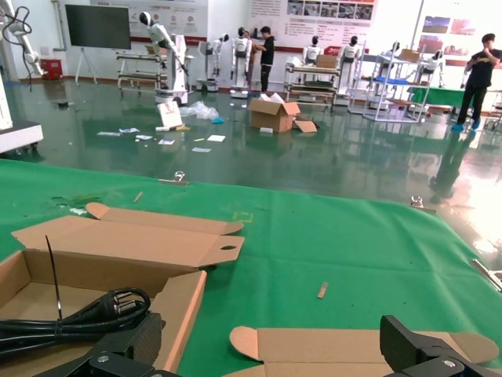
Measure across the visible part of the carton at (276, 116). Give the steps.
Physical size ≈ 56.8 cm
Edges: (251, 113), (292, 118)
Apparent size = sqrt((292 - 251)^2 + (118 - 113)^2) = 41 px
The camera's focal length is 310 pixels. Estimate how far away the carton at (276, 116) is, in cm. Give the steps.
Distance = focal length * physical size / apparent size = 310 * 56.8 / 41 = 429.5 cm
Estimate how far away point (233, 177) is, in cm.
273.7
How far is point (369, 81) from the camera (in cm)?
505.2
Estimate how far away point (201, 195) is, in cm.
70.3
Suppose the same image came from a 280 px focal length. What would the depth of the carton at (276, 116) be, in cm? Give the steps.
Distance = focal length * physical size / apparent size = 280 * 56.8 / 41 = 387.9 cm
